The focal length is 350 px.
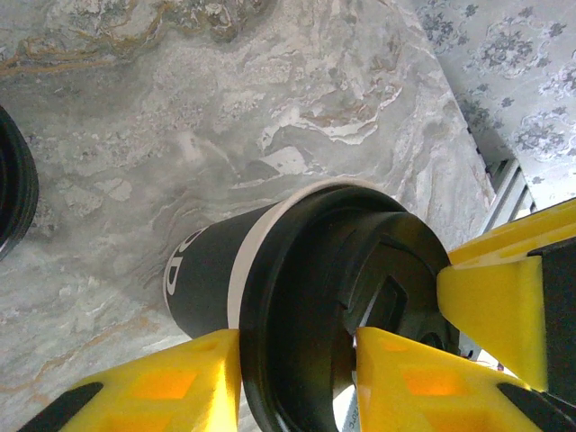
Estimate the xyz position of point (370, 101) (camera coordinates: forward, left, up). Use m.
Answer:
(0.299, -0.066, 0.098)

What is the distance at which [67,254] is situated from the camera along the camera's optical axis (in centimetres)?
16.7

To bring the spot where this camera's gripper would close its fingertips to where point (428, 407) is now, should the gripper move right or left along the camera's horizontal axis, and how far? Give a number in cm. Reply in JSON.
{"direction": "right", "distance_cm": 2.1}

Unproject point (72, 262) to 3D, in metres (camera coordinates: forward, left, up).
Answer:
(0.168, 0.106, -0.022)

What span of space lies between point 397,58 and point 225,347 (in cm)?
32.4

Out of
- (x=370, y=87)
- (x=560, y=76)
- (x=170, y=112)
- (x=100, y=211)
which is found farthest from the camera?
(x=560, y=76)

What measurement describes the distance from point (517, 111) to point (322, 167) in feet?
1.023

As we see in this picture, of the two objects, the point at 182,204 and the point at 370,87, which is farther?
the point at 370,87

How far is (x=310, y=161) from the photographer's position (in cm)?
25.7

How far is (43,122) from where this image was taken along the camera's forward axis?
16.5 cm

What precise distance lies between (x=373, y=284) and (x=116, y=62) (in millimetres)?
175

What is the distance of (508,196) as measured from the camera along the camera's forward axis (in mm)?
441

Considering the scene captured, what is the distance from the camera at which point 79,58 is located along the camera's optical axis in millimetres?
175

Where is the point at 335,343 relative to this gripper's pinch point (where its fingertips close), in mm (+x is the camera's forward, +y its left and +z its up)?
(-7, -9, 4)

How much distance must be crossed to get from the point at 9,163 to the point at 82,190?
0.056m

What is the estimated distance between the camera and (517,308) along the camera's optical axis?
9.1 cm

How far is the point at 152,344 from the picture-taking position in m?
0.187

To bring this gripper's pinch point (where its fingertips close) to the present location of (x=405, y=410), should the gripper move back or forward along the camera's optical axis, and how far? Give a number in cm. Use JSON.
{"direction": "back", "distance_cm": 3.8}

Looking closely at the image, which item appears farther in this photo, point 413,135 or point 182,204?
point 413,135

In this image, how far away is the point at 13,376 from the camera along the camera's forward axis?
0.153m

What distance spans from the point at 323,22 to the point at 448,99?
0.573 feet

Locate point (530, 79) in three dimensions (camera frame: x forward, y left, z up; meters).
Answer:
(0.394, -0.269, 0.155)

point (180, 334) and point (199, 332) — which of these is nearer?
point (199, 332)

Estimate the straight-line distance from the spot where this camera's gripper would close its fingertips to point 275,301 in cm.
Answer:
1.4

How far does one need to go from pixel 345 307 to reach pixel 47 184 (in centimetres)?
15.4

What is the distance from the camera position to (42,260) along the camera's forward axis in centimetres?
16.1

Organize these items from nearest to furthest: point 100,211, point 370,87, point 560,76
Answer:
point 100,211
point 370,87
point 560,76
